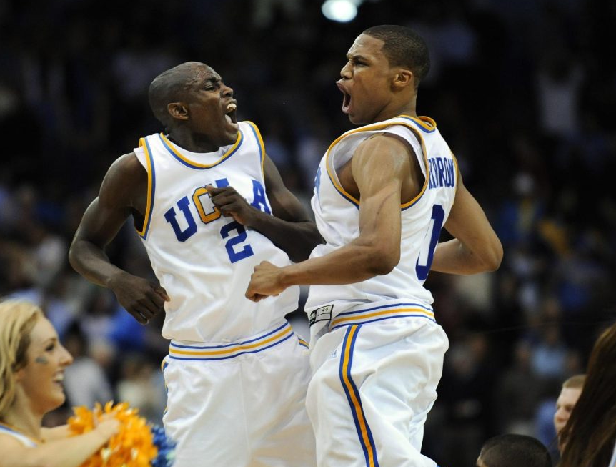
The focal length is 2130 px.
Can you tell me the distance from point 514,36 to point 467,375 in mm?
9306

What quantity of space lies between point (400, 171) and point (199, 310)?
4.95 ft

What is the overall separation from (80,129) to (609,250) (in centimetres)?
651

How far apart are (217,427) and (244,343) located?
42cm

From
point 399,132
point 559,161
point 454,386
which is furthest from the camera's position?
point 559,161

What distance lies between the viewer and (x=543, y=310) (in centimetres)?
2106

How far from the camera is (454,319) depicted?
70.2ft

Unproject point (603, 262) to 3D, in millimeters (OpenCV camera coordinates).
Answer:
(3128, 303, 22532)

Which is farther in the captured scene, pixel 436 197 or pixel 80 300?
pixel 80 300

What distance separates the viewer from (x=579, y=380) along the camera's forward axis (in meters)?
10.5

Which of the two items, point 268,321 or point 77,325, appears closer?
point 268,321

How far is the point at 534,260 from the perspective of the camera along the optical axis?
73.5ft

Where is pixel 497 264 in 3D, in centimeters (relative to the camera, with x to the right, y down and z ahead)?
(89, 15, 998)

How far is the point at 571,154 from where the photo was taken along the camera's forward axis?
2494 cm

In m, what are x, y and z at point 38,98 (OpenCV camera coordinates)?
(-3.21, -1.61, 25.41)

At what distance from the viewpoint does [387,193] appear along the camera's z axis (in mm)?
8203

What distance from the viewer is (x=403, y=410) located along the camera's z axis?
8.35 metres

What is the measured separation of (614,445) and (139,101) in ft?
59.5

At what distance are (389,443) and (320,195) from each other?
4.35 feet

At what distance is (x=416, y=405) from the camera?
865cm

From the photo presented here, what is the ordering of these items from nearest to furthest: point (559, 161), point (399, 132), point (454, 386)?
point (399, 132) → point (454, 386) → point (559, 161)

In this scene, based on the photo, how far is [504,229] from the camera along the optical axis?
23126mm

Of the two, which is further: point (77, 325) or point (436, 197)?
point (77, 325)
